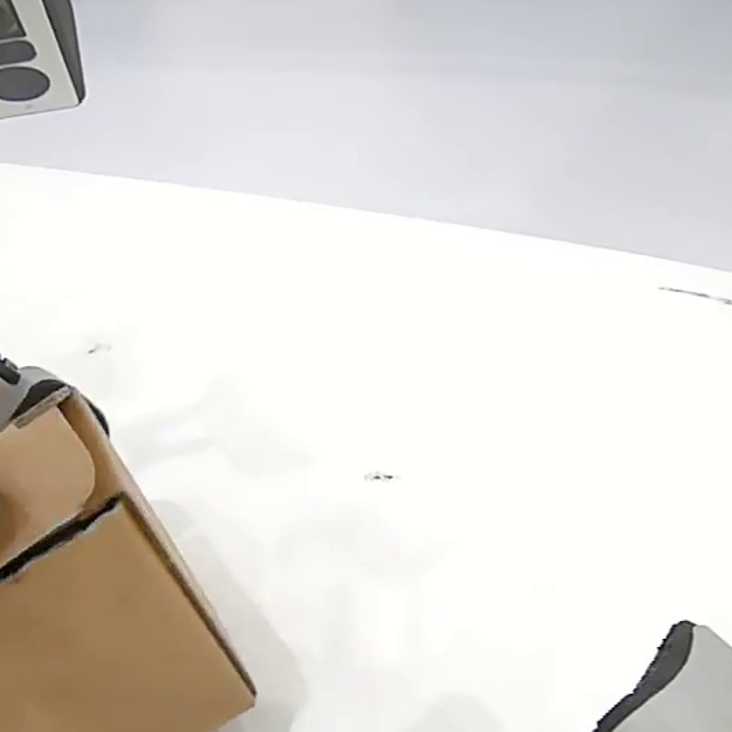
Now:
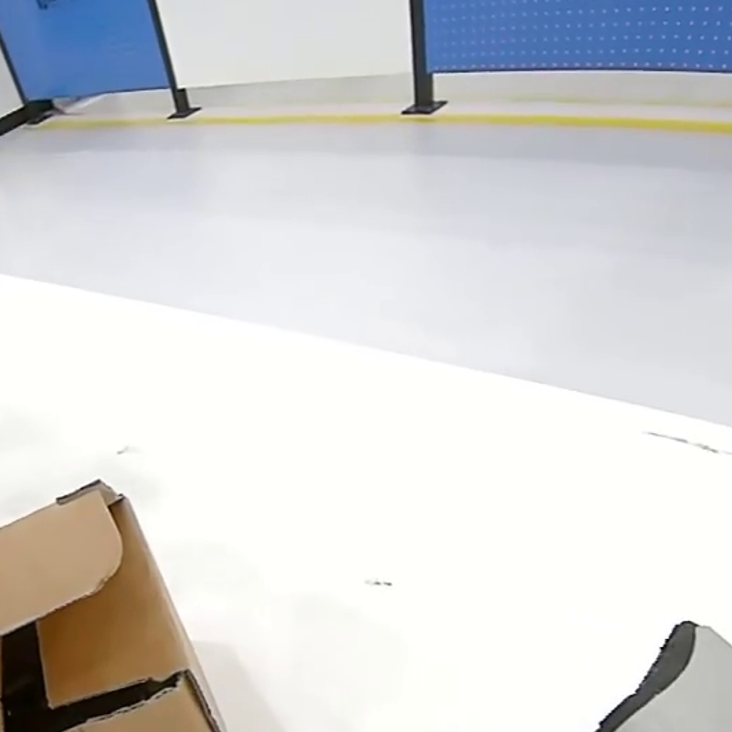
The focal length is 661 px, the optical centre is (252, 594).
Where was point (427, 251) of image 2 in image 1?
[407, 97]
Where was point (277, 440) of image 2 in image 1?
[255, 330]
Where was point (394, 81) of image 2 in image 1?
out of view
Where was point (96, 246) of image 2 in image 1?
[44, 118]
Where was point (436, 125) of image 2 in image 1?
out of view
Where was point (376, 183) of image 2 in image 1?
[346, 20]
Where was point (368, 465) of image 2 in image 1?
[355, 351]
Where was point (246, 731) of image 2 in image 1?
[244, 649]
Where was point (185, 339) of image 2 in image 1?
[145, 220]
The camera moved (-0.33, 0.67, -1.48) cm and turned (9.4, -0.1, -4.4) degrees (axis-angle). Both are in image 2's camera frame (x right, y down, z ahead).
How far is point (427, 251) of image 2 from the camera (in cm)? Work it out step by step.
Match in image 1: (407, 97)
Lens distortion: too large to triangulate
Depth ≈ 184.1 cm
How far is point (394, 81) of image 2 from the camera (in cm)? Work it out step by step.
Match in image 1: out of view, so can't triangulate
Depth ≈ 261.7 cm
